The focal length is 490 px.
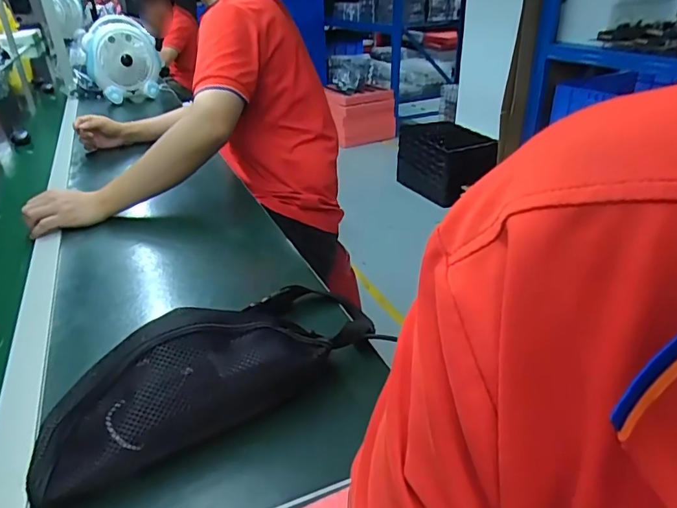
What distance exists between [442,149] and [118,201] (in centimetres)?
204.3

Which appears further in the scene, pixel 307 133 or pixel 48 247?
pixel 307 133

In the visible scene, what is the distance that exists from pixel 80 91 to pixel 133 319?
1.183 meters

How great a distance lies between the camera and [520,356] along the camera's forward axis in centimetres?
16.0

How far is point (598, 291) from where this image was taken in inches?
5.79

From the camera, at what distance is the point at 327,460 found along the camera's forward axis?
17.12 inches

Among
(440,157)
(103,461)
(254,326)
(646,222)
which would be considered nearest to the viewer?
(646,222)

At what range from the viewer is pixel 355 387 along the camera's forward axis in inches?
19.80

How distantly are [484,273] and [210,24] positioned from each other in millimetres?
764

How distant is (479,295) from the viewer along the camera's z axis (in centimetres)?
17.4

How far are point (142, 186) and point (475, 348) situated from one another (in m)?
0.784

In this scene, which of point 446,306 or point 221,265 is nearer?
point 446,306

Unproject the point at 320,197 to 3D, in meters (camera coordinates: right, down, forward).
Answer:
(-0.041, -0.125, 1.068)

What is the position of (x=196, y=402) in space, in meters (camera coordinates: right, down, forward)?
(-0.123, 0.129, 0.416)

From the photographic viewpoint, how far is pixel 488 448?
0.566 ft

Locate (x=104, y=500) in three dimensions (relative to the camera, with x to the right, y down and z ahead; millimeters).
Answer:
(-185, 195, 374)

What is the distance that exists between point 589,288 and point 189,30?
6.895ft

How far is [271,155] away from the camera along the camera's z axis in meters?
1.009

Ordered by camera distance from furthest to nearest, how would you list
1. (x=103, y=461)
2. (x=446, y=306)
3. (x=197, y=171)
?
(x=197, y=171) → (x=103, y=461) → (x=446, y=306)

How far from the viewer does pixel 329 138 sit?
3.624ft

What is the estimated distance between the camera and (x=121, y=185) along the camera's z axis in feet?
2.677

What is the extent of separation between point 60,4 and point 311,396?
163.5 centimetres

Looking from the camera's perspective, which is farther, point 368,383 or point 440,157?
point 440,157
